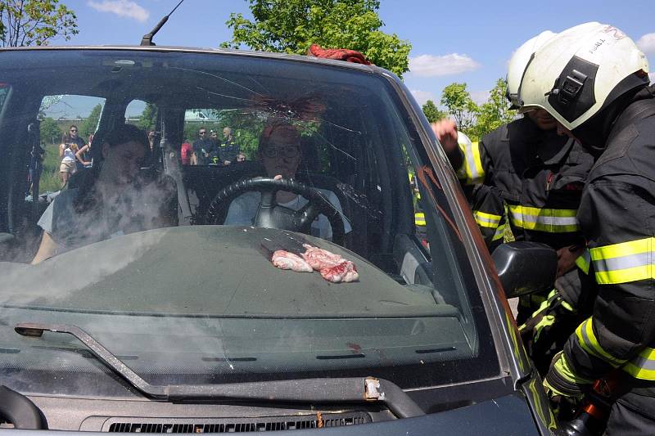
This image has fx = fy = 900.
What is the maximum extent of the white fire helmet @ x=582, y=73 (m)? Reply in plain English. I'd guess 0.33 meters.
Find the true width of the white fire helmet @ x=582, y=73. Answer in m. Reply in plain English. Around 0.22 meters across.
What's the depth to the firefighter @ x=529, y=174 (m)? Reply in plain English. It's roughly 2.79 meters from the lens.
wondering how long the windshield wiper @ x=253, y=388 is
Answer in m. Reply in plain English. 0.72 meters or so.
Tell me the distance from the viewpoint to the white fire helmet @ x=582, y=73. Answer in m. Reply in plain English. I'd estimate 2.26 meters.
